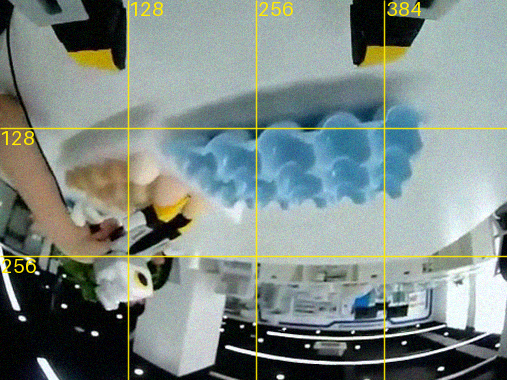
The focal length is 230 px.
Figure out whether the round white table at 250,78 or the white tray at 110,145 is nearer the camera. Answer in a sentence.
That's the round white table.

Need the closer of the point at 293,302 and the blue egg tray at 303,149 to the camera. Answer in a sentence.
The blue egg tray at 303,149 is nearer.

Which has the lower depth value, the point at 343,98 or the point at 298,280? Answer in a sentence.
The point at 343,98 is closer.

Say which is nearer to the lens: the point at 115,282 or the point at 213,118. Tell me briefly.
Looks like the point at 213,118.

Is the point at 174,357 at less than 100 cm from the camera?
no

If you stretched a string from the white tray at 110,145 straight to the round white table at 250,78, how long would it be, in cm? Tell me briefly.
Best guess: 17.0 cm.

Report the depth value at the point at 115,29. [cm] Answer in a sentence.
It's 6.0 cm away.

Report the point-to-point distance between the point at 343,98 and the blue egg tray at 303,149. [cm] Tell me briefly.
About 5.4 cm, straight-line.

